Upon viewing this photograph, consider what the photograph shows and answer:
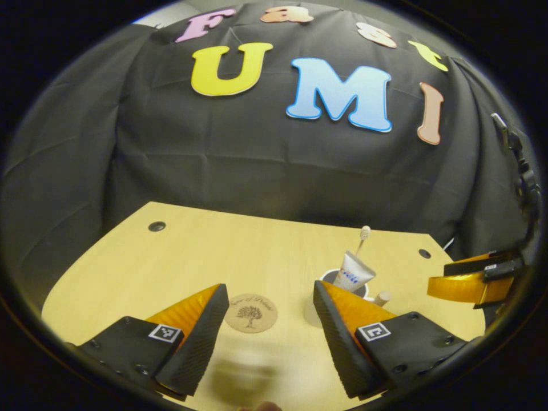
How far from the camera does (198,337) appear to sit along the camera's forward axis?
0.07 meters

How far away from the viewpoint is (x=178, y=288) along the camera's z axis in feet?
0.96

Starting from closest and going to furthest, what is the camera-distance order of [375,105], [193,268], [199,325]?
[199,325]
[193,268]
[375,105]

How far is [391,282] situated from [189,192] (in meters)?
0.84

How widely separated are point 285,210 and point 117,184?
0.98 m

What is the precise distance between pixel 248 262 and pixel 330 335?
0.35 metres

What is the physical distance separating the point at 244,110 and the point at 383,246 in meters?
0.74

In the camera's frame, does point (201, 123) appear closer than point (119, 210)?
Yes

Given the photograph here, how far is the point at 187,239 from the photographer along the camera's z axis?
44.3 centimetres

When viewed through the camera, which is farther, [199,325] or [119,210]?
[119,210]

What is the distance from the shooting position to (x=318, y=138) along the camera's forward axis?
60.7 centimetres

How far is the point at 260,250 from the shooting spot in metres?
0.46

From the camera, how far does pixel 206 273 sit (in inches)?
13.76

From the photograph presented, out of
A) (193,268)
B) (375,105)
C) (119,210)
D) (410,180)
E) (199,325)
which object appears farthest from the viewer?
(119,210)

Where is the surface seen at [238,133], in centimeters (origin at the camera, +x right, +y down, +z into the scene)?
(-13.3, -30.6, 63.0)

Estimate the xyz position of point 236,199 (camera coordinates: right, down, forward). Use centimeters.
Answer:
(-15.6, -2.8, 73.7)

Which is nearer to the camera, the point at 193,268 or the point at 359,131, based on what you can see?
the point at 193,268

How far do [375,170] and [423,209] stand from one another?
358 millimetres

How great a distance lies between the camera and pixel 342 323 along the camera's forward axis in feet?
0.26

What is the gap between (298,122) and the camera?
0.59m

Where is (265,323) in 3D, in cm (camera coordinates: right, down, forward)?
(-1.5, 24.0, 26.4)

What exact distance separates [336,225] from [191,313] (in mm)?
721

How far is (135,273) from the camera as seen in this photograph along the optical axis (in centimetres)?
29.1
